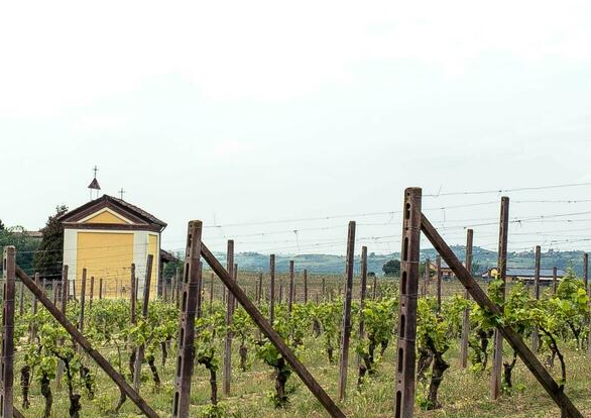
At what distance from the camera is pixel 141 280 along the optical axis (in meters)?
59.4

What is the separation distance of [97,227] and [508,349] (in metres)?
44.5

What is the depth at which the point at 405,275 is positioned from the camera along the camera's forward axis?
417 inches

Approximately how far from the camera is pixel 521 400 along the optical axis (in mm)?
14656

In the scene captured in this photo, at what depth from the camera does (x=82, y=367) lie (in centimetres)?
1647

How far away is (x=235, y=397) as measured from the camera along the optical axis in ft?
60.6

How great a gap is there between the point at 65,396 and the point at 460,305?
9829 millimetres

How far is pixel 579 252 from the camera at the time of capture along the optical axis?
97.5 feet

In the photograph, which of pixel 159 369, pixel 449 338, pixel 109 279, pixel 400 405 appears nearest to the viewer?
pixel 400 405

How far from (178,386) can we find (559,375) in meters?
8.79

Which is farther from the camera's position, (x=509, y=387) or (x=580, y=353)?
(x=580, y=353)

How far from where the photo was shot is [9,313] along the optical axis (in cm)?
1363

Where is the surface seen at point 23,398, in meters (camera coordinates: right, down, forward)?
(-5.97, 4.13, 19.46)

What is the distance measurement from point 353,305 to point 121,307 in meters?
16.1

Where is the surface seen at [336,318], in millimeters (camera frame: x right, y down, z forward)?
(984, 2713, 22479)

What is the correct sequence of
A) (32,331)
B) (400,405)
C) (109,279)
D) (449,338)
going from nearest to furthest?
1. (400,405)
2. (449,338)
3. (32,331)
4. (109,279)

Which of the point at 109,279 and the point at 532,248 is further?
the point at 109,279

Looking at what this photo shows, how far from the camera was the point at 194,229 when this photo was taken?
1254cm

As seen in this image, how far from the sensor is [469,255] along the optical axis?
18.4 metres

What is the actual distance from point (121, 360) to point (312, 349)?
5.79 m

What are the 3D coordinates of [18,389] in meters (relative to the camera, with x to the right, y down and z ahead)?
(-7.49, 4.85, 23.94)

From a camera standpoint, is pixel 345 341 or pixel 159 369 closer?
pixel 345 341

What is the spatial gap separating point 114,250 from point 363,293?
4278 centimetres
